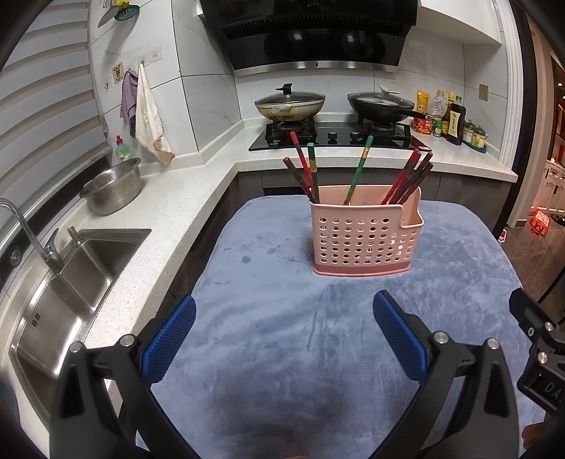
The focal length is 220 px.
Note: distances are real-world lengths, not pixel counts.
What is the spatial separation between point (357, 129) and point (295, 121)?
314 millimetres

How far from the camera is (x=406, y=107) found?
0.696m

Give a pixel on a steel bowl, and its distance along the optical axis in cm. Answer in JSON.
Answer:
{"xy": [113, 190], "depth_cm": 53.5}

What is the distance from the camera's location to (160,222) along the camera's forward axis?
49.0cm

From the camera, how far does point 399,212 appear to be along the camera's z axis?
28.0cm

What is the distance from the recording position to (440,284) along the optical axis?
30.6 centimetres

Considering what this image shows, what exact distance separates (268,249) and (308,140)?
1.884ft

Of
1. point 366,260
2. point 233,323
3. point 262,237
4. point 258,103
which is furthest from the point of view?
point 258,103

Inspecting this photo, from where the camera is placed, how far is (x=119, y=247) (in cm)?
46.9

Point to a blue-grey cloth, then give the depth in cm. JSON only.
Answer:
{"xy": [282, 335], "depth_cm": 29.6}

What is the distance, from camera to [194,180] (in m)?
0.664

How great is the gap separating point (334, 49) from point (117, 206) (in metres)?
1.163

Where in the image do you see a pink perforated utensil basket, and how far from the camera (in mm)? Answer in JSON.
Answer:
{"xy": [365, 240], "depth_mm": 319}

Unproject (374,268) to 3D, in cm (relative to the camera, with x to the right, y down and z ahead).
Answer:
(16.1, 6.9, 35.3)

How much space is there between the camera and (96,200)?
0.522 m

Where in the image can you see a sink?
(71,282)

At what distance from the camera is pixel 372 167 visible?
690 mm

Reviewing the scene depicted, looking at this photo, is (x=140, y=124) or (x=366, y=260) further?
(x=140, y=124)

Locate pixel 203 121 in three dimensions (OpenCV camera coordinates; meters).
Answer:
(-0.314, -0.430, 0.748)

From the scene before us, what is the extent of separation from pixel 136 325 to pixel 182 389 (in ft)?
0.423

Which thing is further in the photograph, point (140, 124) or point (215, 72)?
point (215, 72)
